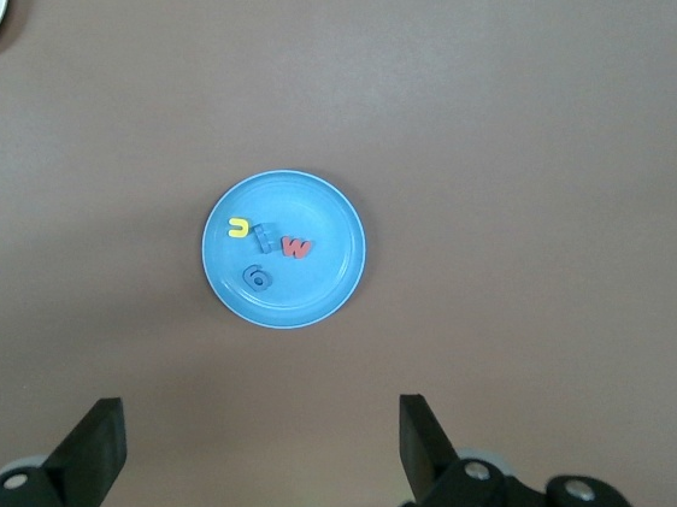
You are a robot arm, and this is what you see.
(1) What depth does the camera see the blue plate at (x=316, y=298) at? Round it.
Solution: around 23 inches
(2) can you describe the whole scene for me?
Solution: a round blue plate sits on a plain greyish-brown surface, with a few small colourful letter or number shapes on it. two black gripper fingers reach in from the bottom edge, and a bit of something pale pokes in at the top left corner.
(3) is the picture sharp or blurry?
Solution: fairly sharp
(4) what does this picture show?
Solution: it shows a blue plate holding some small yellow, red and blue character shapes on a plain surface, with a black gripper at the bottom of the view.
